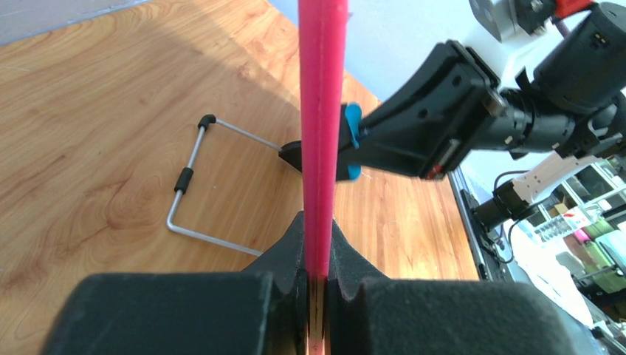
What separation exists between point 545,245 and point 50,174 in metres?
1.327

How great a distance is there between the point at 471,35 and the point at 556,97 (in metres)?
0.086

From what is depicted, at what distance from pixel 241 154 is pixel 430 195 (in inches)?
18.54

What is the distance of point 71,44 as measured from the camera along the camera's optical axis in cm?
30.1

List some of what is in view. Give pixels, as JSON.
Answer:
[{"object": "wire stand", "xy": [188, 177]}]

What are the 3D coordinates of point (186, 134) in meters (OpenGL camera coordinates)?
(-0.138, 0.049, -0.332)

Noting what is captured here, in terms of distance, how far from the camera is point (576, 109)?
248mm

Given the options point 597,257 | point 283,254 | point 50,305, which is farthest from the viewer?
point 597,257

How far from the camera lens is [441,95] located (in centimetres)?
23.3

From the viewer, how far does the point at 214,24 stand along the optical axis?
513 millimetres

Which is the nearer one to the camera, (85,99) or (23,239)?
(23,239)

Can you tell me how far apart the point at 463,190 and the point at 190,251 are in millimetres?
747

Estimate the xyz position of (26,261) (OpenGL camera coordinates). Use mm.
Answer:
(-176, -48, -189)

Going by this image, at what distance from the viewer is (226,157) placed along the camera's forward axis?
0.351 m

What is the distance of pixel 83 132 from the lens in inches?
10.18

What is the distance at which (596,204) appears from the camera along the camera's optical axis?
1043 mm

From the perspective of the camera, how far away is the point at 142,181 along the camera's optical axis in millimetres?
269

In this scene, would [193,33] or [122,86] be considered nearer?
[122,86]
